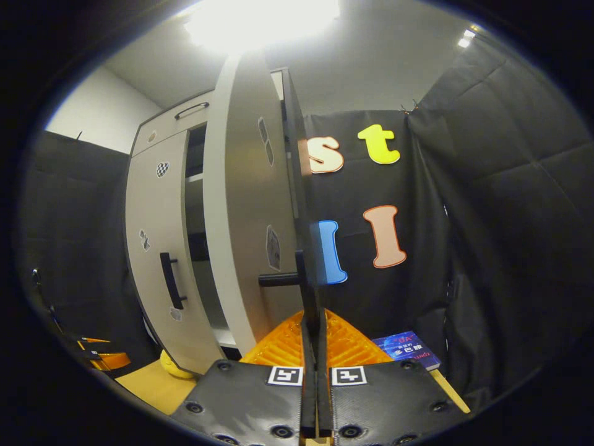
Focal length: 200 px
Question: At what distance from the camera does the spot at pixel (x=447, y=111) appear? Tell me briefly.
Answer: Around 50.5 cm.

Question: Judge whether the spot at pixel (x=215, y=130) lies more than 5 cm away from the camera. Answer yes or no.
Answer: yes

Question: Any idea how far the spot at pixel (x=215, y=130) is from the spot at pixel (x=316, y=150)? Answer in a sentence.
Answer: They're about 83.3 cm apart.

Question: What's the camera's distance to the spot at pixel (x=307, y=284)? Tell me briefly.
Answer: 11.4 cm from the camera.

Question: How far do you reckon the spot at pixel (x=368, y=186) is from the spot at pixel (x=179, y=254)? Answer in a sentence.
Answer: The distance is about 79.7 cm.

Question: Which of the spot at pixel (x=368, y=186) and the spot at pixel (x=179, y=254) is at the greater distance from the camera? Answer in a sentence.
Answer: The spot at pixel (x=368, y=186), it's more distant.

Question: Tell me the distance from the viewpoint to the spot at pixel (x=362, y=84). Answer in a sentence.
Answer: It's about 93.6 cm away.

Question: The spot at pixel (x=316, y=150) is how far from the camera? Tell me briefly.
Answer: Estimated at 86.7 cm.

